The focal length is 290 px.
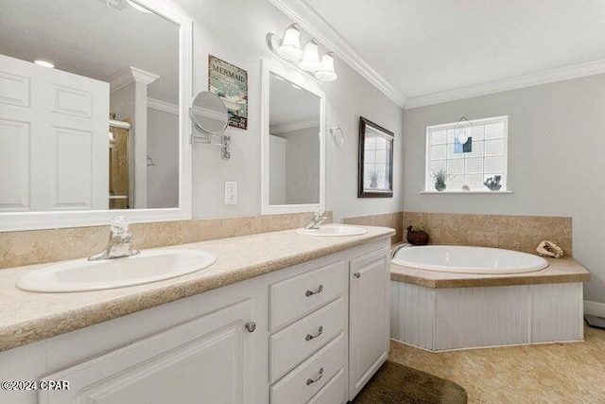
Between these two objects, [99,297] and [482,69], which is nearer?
[99,297]

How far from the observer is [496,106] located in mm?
3168

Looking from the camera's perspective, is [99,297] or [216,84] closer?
[99,297]

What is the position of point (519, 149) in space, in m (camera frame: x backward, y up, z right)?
(-3.06, 0.56, 2.31)

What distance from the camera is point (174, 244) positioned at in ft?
4.13

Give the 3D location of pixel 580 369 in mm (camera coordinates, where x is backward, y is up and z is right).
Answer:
(-1876, -1091, 1816)

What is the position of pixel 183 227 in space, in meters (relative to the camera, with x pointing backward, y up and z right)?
(-1.30, -0.12, -0.53)

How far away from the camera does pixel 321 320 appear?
124cm

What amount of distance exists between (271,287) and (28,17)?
3.84 ft

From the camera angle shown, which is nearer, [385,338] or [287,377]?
[287,377]

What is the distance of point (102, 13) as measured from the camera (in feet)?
3.54

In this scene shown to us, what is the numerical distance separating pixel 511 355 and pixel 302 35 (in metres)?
2.71

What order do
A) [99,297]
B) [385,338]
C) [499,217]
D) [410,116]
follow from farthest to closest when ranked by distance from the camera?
[410,116] > [499,217] > [385,338] > [99,297]

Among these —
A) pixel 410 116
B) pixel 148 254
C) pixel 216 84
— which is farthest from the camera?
pixel 410 116

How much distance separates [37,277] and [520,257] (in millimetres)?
3513

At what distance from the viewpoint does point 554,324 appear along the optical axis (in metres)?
2.20

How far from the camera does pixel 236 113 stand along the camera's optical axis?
155cm

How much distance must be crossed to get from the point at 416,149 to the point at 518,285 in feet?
6.67

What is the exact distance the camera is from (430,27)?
2.13m

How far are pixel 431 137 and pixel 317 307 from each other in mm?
3177

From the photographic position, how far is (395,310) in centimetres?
228

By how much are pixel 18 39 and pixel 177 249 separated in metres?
0.83

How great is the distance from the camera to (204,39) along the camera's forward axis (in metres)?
1.39
